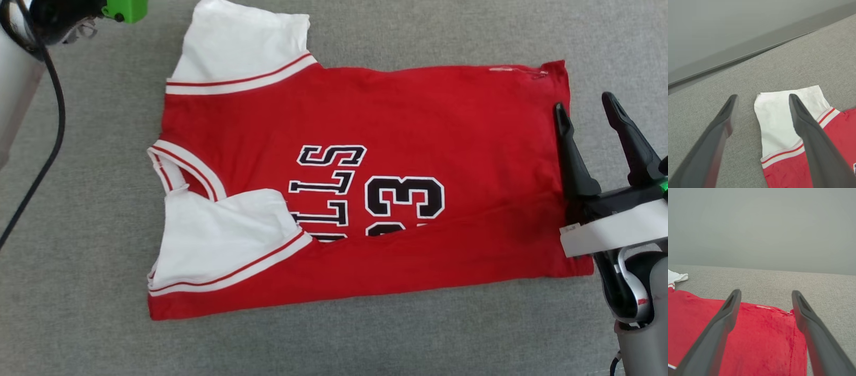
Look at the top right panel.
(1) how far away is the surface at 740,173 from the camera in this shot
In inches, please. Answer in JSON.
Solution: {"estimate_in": 8}
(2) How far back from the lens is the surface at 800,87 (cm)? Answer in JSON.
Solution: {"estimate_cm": 26}
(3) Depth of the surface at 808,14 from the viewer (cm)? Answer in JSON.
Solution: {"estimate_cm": 45}
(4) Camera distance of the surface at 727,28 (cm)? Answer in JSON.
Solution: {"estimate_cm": 38}
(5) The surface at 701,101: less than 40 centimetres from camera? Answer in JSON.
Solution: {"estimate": true}
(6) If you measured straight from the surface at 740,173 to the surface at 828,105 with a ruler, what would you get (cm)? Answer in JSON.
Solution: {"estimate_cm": 20}
